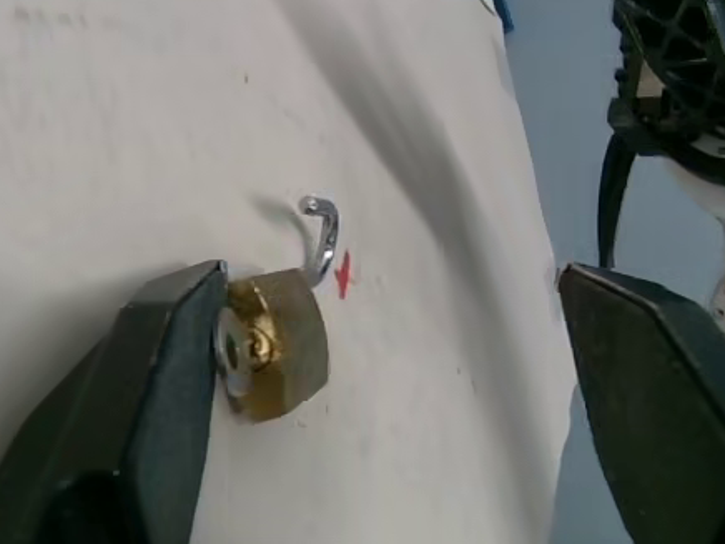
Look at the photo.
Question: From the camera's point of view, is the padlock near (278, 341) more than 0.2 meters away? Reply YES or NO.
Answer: NO.

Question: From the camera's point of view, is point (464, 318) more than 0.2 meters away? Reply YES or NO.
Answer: YES.

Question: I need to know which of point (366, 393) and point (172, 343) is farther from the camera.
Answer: point (366, 393)

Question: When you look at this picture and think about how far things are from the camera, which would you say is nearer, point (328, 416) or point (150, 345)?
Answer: point (150, 345)

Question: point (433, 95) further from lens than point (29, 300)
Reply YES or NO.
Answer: YES.

